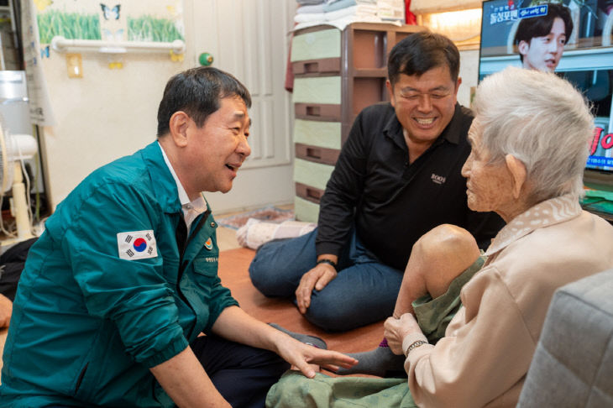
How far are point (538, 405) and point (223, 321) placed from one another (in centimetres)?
95

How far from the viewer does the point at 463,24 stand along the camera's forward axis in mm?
2877

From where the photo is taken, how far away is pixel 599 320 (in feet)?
1.61

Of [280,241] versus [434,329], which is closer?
[434,329]

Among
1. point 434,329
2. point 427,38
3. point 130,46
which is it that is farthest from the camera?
point 130,46

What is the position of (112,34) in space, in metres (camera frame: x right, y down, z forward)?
(-1.22, -1.06, 3.14)

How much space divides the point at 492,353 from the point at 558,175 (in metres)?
0.33

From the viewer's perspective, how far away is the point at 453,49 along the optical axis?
67.2 inches

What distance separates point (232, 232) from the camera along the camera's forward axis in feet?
10.9

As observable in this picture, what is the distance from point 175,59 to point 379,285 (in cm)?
228

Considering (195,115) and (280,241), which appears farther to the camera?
(280,241)

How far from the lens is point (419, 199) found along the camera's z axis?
185 cm

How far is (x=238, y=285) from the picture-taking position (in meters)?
2.42

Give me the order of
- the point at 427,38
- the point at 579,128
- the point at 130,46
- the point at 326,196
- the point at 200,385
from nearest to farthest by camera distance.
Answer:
the point at 579,128
the point at 200,385
the point at 427,38
the point at 326,196
the point at 130,46

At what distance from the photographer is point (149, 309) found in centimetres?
96

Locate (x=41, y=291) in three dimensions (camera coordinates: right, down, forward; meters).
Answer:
(-0.54, 0.18, 1.03)

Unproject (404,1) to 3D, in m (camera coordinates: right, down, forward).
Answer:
(0.59, -1.22, 3.02)

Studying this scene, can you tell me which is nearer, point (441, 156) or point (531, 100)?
point (531, 100)

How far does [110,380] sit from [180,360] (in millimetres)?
182

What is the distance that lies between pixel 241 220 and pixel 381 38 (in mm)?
1543

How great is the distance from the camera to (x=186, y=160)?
3.75 feet

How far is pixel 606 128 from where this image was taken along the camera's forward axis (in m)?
1.86

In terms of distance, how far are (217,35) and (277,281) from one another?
2.15 meters
